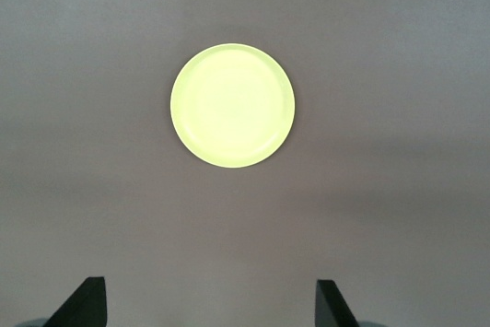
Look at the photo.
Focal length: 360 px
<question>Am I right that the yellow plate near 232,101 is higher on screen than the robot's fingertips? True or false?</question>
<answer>True</answer>
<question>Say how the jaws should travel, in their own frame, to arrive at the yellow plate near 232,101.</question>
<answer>Right: 0.006 m, then up: 0.102 m, then forward: 0.389 m</answer>
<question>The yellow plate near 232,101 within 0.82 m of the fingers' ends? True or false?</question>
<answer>True</answer>
